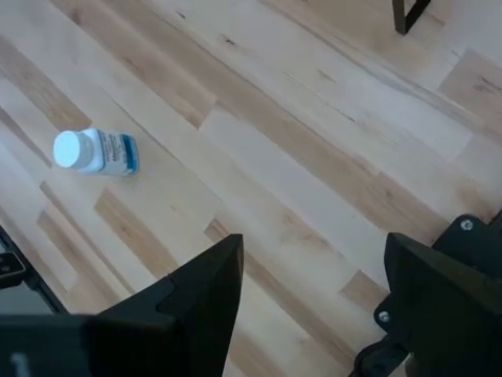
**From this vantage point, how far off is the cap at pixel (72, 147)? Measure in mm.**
351

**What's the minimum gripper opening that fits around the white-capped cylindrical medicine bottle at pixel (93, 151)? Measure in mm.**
48

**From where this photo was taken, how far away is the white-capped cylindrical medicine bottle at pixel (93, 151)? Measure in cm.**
36.4

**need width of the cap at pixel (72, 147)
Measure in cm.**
4.2

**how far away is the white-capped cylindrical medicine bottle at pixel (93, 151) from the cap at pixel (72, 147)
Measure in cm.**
2.0

